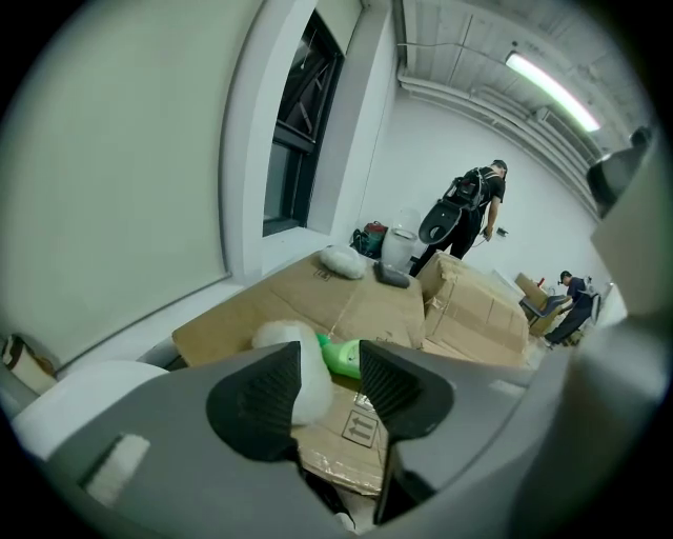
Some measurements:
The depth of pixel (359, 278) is 22.4 inches.
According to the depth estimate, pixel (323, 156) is 41.0 inches from the camera.
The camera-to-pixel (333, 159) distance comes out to 40.7 inches.
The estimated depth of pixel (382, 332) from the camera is 15.2 inches.
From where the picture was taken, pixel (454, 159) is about 67.8 inches away.
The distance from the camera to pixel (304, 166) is 43.6 inches.
